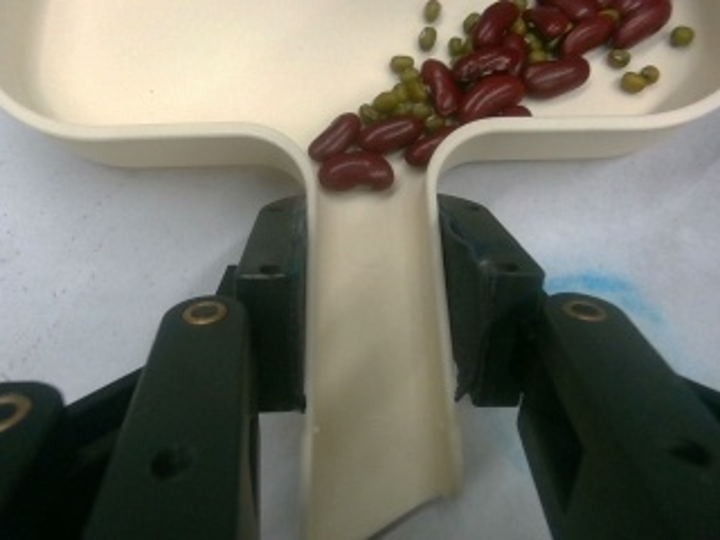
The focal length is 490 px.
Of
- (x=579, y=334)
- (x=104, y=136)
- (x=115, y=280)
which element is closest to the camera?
(x=579, y=334)

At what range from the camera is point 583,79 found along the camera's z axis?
4.72 inches

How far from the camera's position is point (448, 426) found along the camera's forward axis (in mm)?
88

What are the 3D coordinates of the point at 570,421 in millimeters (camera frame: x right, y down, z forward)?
(26, 19, 61)

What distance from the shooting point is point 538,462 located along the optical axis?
7.1cm

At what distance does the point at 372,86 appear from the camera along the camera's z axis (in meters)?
0.12

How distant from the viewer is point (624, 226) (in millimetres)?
113

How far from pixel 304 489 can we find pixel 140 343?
0.166ft

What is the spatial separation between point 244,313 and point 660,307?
3.62 inches

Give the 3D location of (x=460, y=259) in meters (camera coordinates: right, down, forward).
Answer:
(0.016, -0.002, 0.081)

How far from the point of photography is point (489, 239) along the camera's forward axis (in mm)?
80

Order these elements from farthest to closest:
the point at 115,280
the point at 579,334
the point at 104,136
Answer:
the point at 115,280, the point at 104,136, the point at 579,334

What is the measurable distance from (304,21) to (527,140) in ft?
0.21

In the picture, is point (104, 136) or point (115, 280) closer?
point (104, 136)

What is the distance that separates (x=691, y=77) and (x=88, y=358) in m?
0.15

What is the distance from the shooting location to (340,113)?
113 millimetres

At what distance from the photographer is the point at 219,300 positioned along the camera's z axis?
6.9cm

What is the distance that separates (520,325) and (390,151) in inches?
2.01

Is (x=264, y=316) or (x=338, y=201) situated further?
(x=338, y=201)

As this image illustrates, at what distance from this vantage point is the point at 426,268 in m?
0.10

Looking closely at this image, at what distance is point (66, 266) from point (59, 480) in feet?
0.24

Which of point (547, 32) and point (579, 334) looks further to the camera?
point (547, 32)

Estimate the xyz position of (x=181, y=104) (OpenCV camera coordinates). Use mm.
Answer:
(-42, -39, 113)
